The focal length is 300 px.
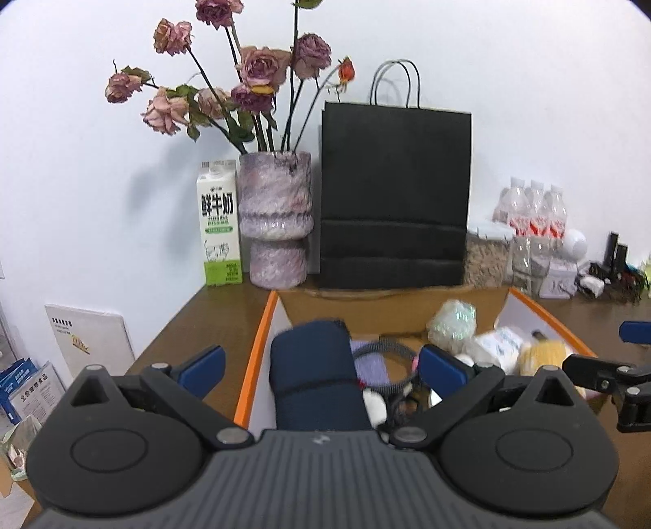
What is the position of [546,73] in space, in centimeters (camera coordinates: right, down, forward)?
(52.9, -46.9, 45.2)

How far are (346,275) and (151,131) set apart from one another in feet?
1.801

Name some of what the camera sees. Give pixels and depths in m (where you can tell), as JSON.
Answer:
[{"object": "black paper bag", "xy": [395, 195], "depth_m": 0.486}, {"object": "navy pouch", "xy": [313, 366], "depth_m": 0.237}, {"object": "coiled grey cable", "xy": [383, 350]}, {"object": "orange-rimmed cardboard box", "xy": [261, 338], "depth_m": 0.268}, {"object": "milk carton", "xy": [220, 224], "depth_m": 0.532}]

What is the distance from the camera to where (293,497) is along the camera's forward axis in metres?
0.042

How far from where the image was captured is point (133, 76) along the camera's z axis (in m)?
0.354

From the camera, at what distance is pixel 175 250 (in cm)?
66.2

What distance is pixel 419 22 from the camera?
45.2 cm

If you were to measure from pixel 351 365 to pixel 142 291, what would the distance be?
2.246 ft

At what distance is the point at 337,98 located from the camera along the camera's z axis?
1.727 feet

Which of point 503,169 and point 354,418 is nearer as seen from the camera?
point 354,418

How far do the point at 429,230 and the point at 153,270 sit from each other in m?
0.643

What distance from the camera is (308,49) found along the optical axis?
341 millimetres

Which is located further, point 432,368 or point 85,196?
point 85,196

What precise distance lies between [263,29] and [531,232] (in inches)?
28.07

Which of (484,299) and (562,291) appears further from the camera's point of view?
(562,291)

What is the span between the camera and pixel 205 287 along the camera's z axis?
0.558m

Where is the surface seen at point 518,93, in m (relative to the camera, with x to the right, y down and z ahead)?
(0.436, -0.397, 0.484)

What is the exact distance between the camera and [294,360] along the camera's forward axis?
24.7 cm
